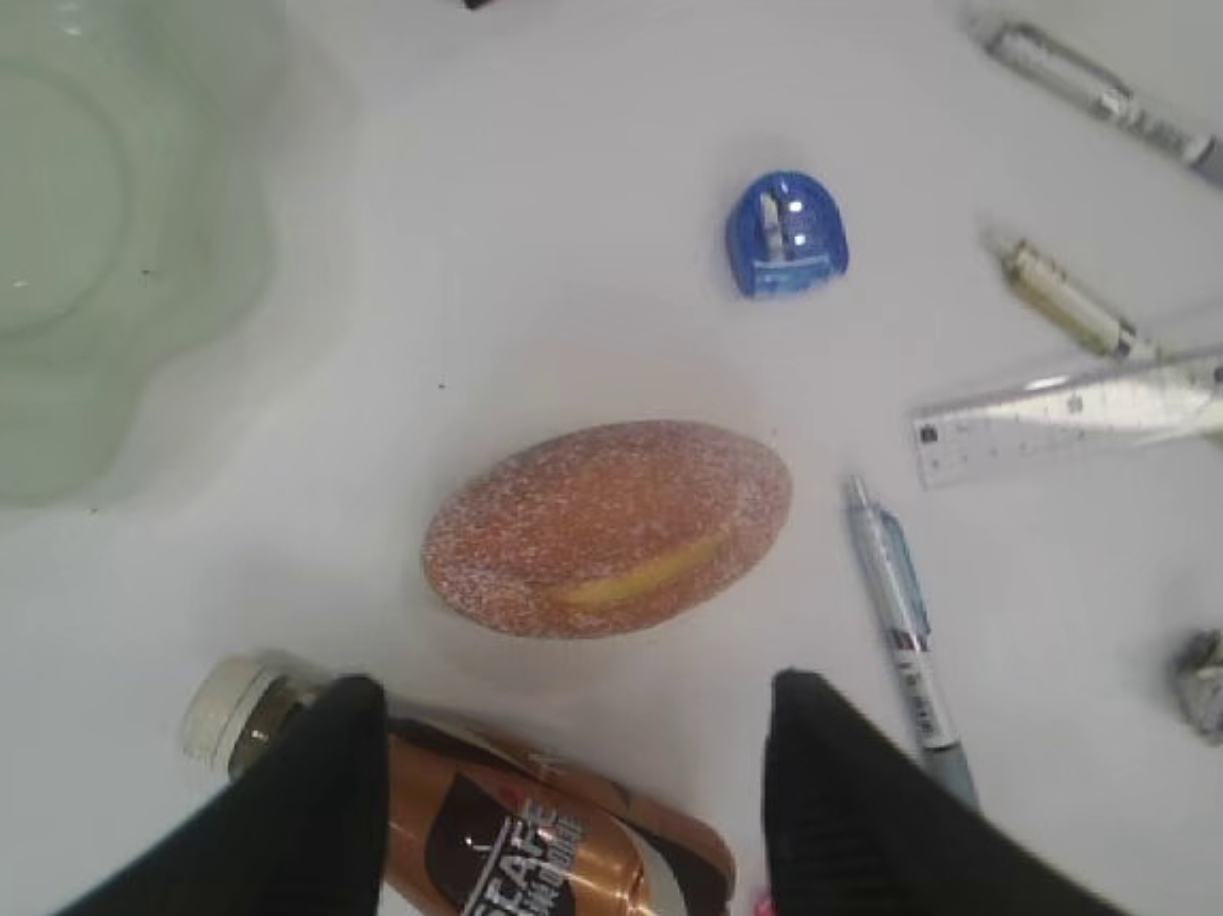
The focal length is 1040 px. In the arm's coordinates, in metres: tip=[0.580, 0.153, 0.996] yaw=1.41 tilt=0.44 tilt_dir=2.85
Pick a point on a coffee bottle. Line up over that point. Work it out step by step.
Coffee bottle: at (531, 855)
Where the gripper would land: (533, 624)
Offset right in the image ≈ -0.001 m
Offset up in the image ≈ -0.063 m
Image right, in the arm's axes = (cos(yaw), sin(yaw)) = (cos(1.41), sin(1.41)) = (0.160, 0.987)
Image up, in the arm's axes = (-sin(yaw), cos(yaw)) = (-0.987, 0.160)
Move = offset right · image right + offset up · image up = -0.001 · (0.160, 0.987) + (-0.063) · (-0.987, 0.160) = (0.062, -0.011) m
Goal = tip + move = (0.580, 0.153) + (0.062, -0.011) = (0.642, 0.142) m
Length of the move = √(0.062² + (-0.011)²) = 0.063 m
Lined up already (within 0.02 m)? 0.063 ≥ 0.02, so no
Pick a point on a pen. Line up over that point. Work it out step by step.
Pen: at (878, 535)
Where the gripper would land: (533, 624)
Offset right in the image ≈ 0.115 m
Offset up in the image ≈ 0.027 m
Image right, in the arm's axes = (cos(yaw), sin(yaw)) = (cos(1.41), sin(1.41)) = (0.160, 0.987)
Image up, in the arm's axes = (-sin(yaw), cos(yaw)) = (-0.987, 0.160)
Move = offset right · image right + offset up · image up = 0.115 · (0.160, 0.987) + 0.027 · (-0.987, 0.160) = (-0.008, 0.118) m
Goal = tip + move = (0.580, 0.153) + (-0.008, 0.118) = (0.572, 0.271) m
Length of the move = √((-0.008)² + 0.118²) = 0.118 m
Lined up already (within 0.02 m)? 0.118 ≥ 0.02, so no
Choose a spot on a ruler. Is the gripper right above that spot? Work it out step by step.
Ruler: at (1181, 397)
Where the gripper would land: (533, 624)
Offset right in the image ≈ 0.219 m
Offset up in the image ≈ 0.074 m
Image right, in the arm's axes = (cos(yaw), sin(yaw)) = (cos(1.41), sin(1.41)) = (0.160, 0.987)
Image up, in the arm's axes = (-sin(yaw), cos(yaw)) = (-0.987, 0.160)
Move = offset right · image right + offset up · image up = 0.219 · (0.160, 0.987) + 0.074 · (-0.987, 0.160) = (-0.038, 0.228) m
Goal = tip + move = (0.580, 0.153) + (-0.038, 0.228) = (0.542, 0.381) m
Length of the move = √((-0.038)² + 0.228²) = 0.231 m
Lined up (within 0.02 m)? 0.231 ≥ 0.02, so no
